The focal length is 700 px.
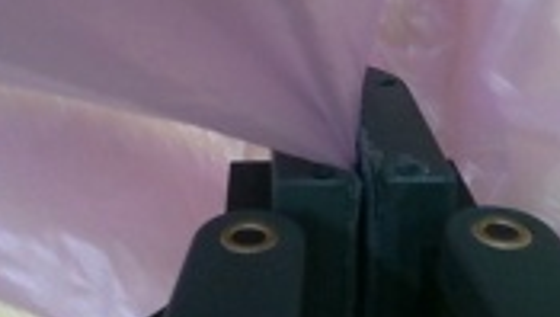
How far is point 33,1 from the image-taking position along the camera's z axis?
12.8cm

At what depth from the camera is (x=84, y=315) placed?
4.25 inches

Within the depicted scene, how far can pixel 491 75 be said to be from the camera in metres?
0.097

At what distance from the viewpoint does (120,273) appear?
0.108 metres

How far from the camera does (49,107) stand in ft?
0.399

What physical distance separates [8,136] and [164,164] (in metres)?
0.032

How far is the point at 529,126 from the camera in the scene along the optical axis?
0.312 feet

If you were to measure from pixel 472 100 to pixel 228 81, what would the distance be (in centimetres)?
3.7

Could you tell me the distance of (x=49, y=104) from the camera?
12.2 centimetres

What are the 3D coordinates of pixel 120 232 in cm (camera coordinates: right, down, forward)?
(-2.5, 1.1, 10.9)

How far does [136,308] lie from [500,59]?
2.51 inches

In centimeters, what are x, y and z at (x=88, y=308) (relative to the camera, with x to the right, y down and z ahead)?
(-2.9, 2.2, 10.8)

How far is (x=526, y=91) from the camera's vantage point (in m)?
0.096

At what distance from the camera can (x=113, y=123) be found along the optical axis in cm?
11.7

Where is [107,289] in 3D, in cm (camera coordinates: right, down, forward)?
(-2.6, 1.9, 10.8)
